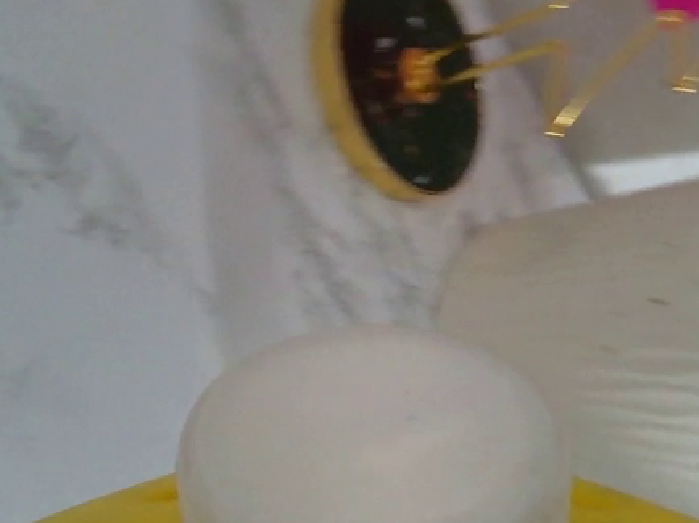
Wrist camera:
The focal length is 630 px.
What distance is point 223,37 from the camera at? Tell me briefly.
Close to 325 mm.
How far away does point 525,364 sit from the point where this was shot? Tell me briefly.
Roughly 370 mm from the viewpoint.
the camera and point 382,127 more than 500 mm apart?
no
Depth estimate for point 393,238, please. Tell me briefly.
The camera is 408 mm from point 393,238.
Estimate the camera's range to point 577,238. Tell me briefly.
It's 383 mm away.
How much distance separates the camera from point 326,198? Tell me briefly.
367 mm, roughly.
Find the distance between point 577,253 and the camera. Tell me briefly.
Roughly 374 mm from the viewpoint.
